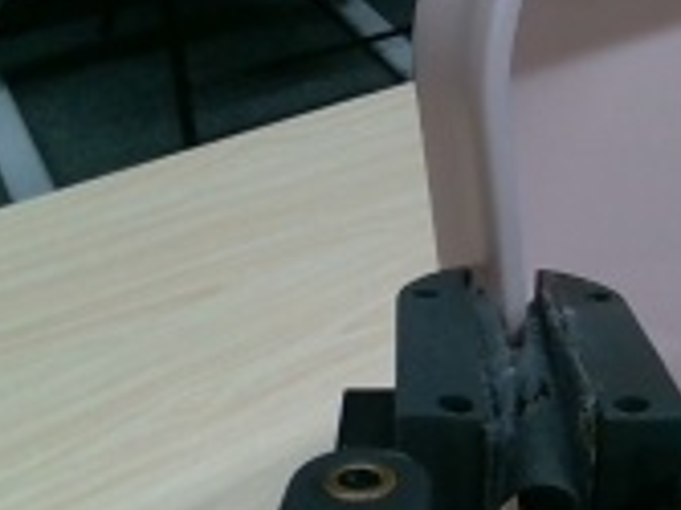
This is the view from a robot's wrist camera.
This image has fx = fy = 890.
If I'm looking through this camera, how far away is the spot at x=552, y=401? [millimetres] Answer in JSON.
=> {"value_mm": 89}
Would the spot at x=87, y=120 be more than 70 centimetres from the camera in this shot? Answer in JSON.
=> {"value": true}
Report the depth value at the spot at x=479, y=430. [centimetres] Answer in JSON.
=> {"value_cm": 7.6}
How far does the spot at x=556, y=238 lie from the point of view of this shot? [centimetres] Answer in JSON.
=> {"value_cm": 14.7}
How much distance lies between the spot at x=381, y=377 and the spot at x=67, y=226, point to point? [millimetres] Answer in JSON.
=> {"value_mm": 193}
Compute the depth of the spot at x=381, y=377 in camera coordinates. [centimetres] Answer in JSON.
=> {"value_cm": 39.3}
